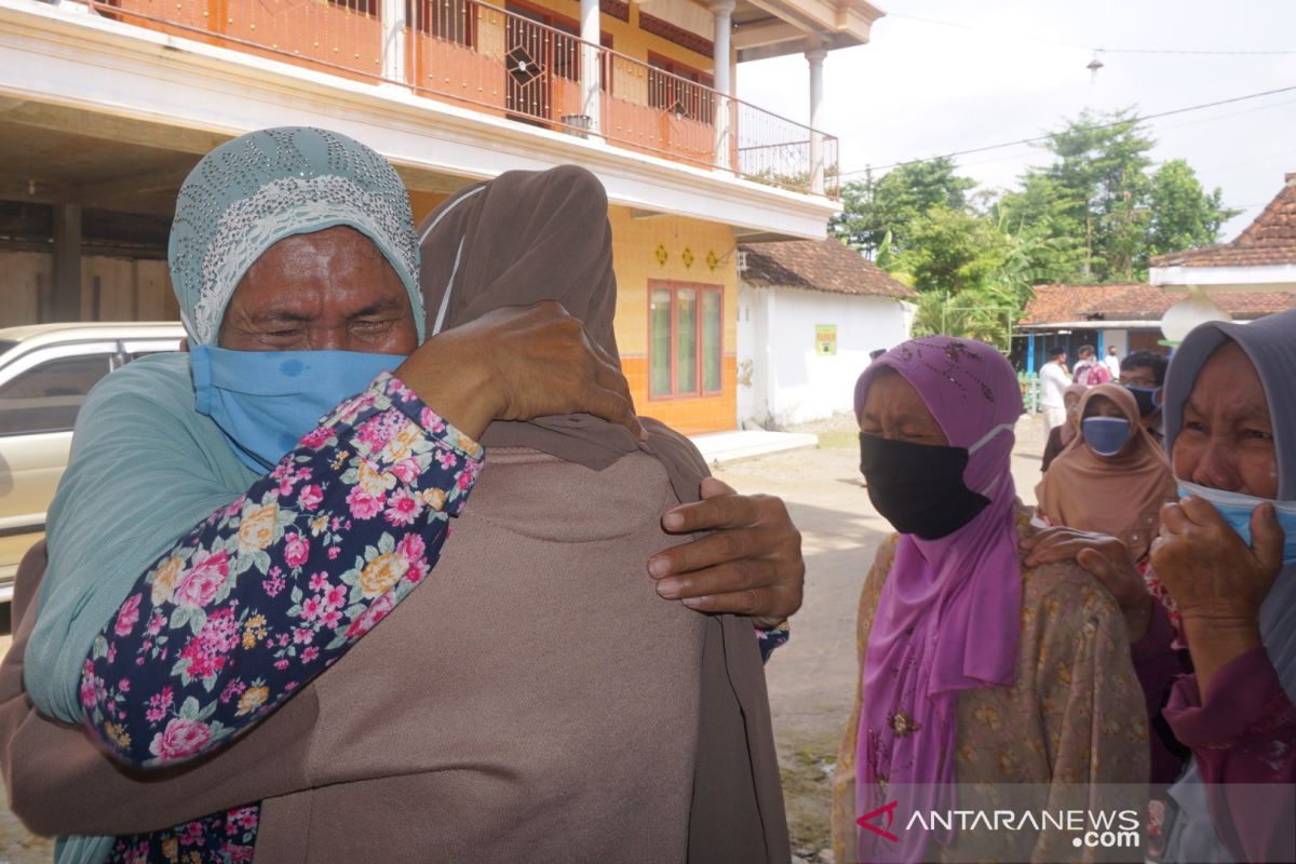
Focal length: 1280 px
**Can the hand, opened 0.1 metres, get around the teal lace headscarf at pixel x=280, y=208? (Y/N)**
N

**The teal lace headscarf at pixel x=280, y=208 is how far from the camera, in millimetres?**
846 millimetres

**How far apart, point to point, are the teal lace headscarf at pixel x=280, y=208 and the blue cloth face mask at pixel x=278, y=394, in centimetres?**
12.3 centimetres

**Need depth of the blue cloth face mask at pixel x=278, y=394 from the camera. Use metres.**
0.841 metres

